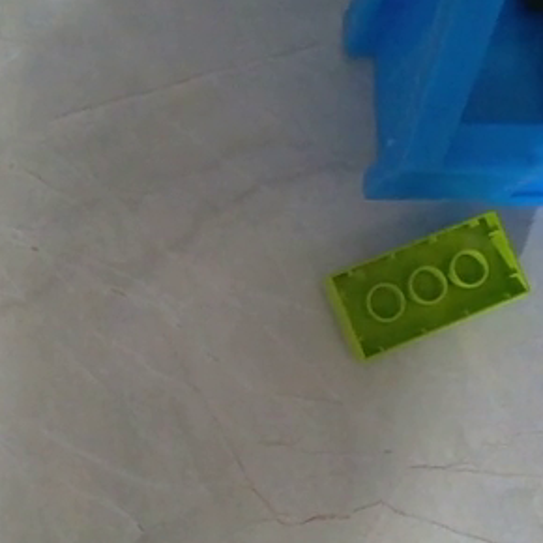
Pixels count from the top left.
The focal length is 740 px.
Prompt: Suppose a sheet of paper hides the photo's left half. Would most of the blue tray @ column 495, row 87 be hidden?
Response: no

Prompt: If you swept your gaze across the photo from one side edge to the other, which edge, right or left, should you start from to reach the blue tray @ column 495, row 87 as early as possible?
Response: right

